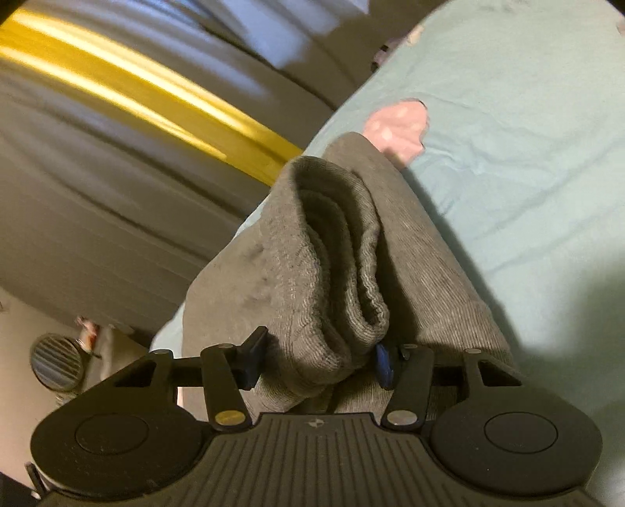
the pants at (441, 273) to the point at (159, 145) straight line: 114.3 centimeters.
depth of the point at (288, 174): 14.9 centimeters.
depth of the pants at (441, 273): 11.6 centimeters.
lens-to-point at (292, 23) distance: 75.0 centimeters.
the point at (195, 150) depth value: 98.0 centimeters.
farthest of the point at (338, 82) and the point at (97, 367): The point at (97, 367).
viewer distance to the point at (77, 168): 84.4 centimeters.
